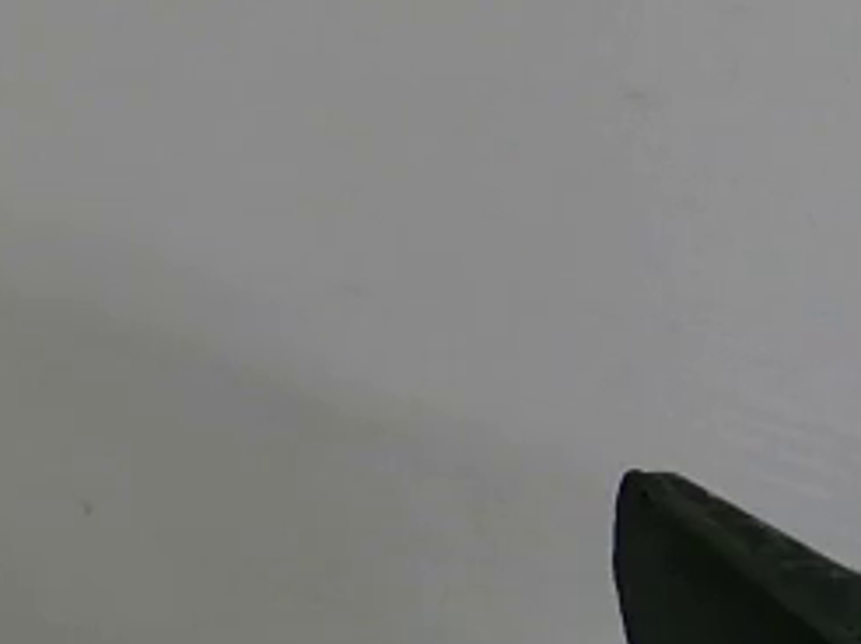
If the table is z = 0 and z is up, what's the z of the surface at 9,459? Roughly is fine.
Its height is 0 cm.
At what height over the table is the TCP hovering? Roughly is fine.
The tips are 7 cm up.
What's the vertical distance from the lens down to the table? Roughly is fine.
It's 21 cm up.
